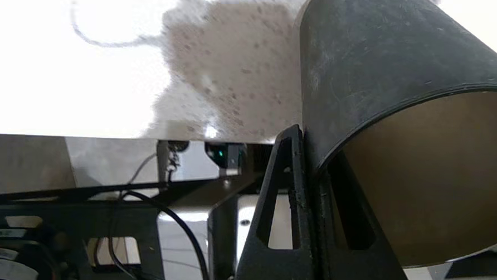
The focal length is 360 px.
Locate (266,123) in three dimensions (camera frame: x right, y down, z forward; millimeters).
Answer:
(13, -11, 248)

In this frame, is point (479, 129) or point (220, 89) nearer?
point (479, 129)

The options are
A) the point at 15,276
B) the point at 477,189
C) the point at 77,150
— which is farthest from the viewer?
the point at 77,150

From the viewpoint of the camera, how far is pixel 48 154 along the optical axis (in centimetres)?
120.2

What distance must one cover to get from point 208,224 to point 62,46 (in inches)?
9.32

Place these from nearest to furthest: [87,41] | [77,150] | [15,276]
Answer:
[87,41]
[15,276]
[77,150]

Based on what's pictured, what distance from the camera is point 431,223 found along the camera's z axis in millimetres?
140

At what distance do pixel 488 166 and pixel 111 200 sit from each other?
349mm

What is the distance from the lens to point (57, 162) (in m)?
1.262

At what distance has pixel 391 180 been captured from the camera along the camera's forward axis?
153 millimetres

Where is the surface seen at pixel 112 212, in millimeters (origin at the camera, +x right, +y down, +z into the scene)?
(-140, 75, 383)

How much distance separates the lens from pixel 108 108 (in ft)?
0.772

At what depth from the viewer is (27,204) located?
0.377m

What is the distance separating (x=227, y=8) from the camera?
0.677 ft

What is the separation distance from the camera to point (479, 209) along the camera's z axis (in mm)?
131

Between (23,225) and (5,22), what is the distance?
258mm

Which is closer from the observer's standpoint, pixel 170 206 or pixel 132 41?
pixel 132 41

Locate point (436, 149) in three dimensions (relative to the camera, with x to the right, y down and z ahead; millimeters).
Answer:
(80, 4, 148)

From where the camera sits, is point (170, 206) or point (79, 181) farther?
point (79, 181)

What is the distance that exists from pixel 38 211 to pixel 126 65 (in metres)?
0.241

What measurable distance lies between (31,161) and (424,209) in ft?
3.915

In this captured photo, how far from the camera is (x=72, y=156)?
1351 millimetres

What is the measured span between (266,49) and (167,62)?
0.194ft
